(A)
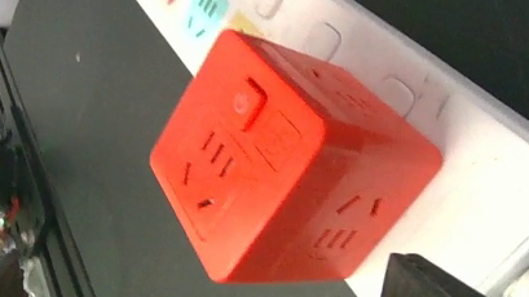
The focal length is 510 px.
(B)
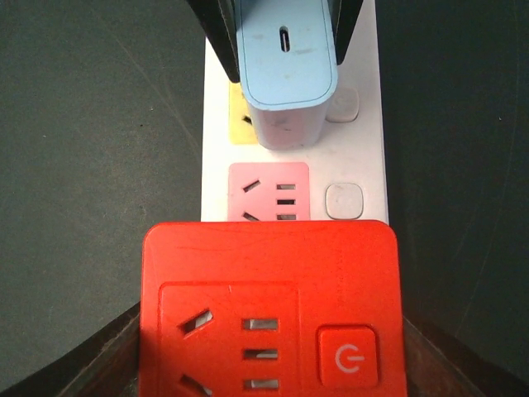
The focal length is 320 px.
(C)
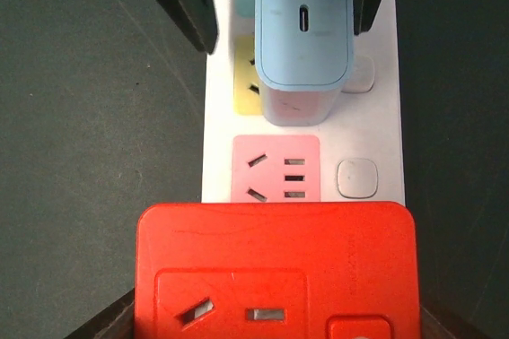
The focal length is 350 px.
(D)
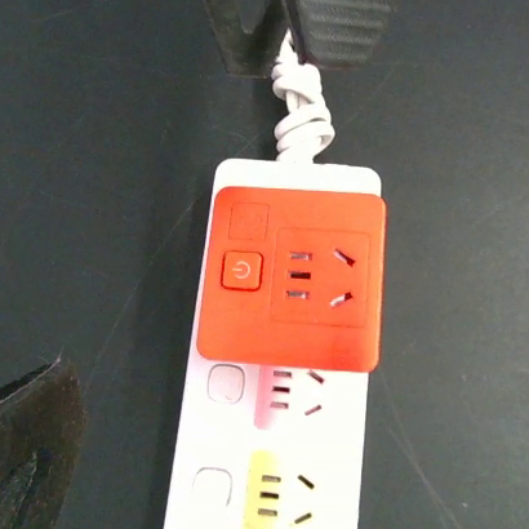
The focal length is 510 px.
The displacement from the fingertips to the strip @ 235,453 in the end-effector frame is 33 mm to the left, 105 mm down and 75 mm forward.
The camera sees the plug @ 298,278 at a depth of 167 mm.
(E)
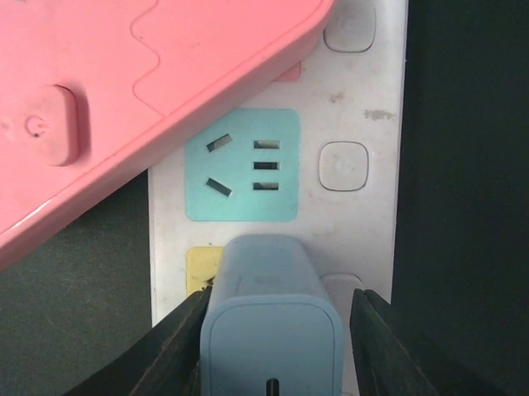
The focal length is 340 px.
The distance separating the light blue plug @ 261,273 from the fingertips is 24 mm.
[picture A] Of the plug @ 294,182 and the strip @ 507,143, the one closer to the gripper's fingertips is the plug.
